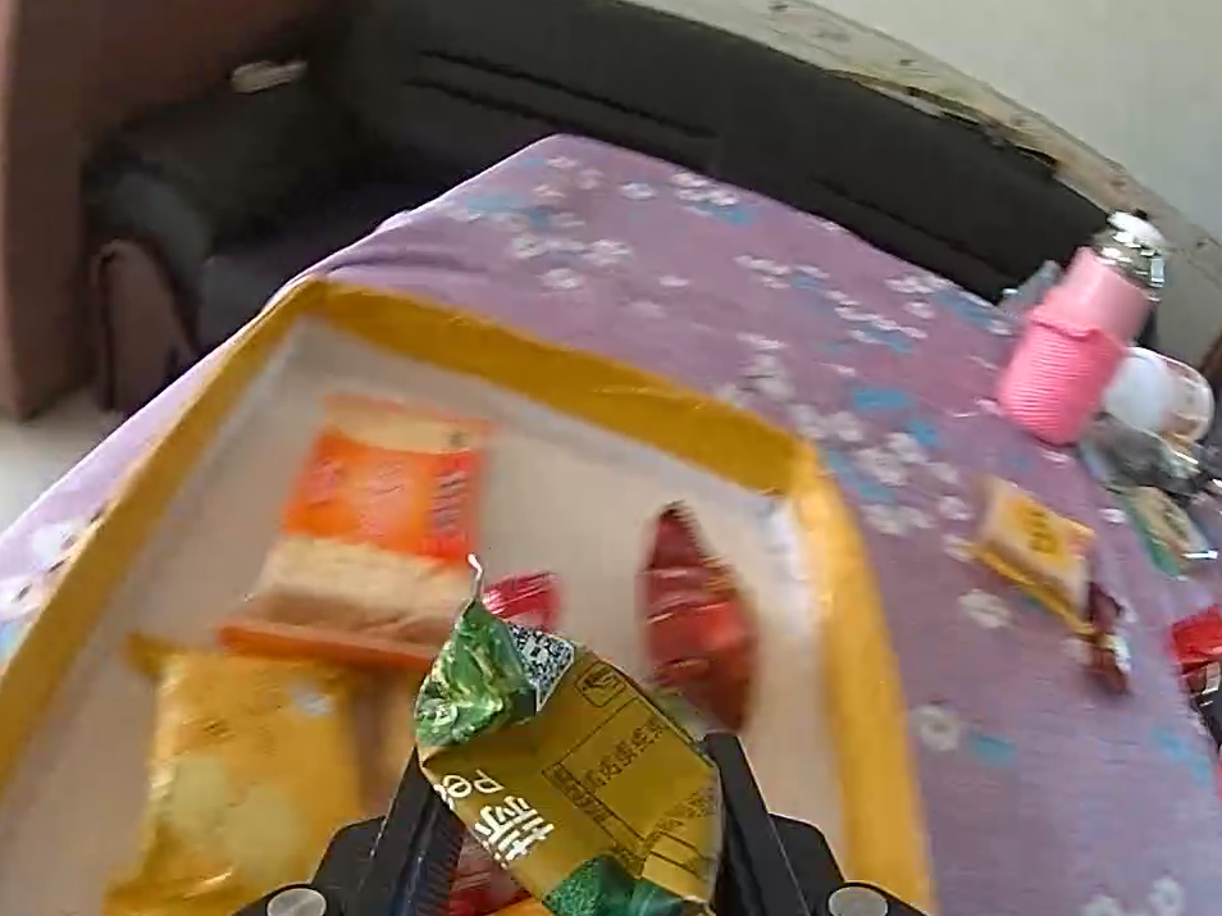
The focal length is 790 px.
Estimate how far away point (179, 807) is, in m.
0.143
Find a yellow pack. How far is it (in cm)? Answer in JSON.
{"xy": [244, 789], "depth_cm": 15.3}
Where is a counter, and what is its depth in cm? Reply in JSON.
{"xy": [999, 776], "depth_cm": 27.4}
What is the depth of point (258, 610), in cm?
18.8
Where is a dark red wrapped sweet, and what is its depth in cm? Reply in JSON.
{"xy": [698, 610], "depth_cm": 23.9}
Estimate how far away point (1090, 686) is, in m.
0.331
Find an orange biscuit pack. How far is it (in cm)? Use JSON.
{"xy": [384, 520], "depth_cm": 22.4}
